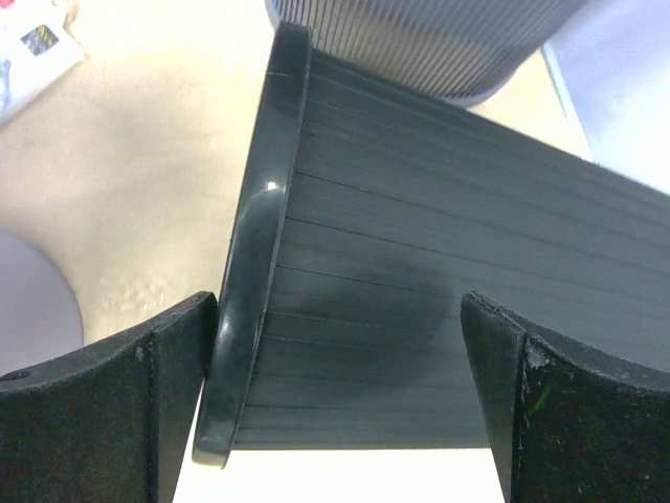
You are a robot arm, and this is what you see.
(1) I'd like the distance from the camera to the tipped dark bin near (x=418, y=271). (Unit: inches) Leave out the unit.
Solution: 6.9
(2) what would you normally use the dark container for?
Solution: holding things or rubbish
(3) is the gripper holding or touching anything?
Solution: it looks like the dark container with a smooth rim is between its two black fingers.
(4) What distance is there between the tipped dark bin near (x=418, y=271) and the spot at pixel (x=314, y=458)? (Unit: inches) Leave out the unit.
Solution: 10.6
(5) I'd like the distance from the camera to the spot at pixel (x=143, y=179). (Unit: inches) Leave out the unit.
Solution: 13.7
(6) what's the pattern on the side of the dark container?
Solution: it has thin parallel lines running across it.
(7) From this vantage point, how far off is the spot at pixel (x=314, y=458)? (Unit: inches) Leave out the unit.
Solution: 14.6
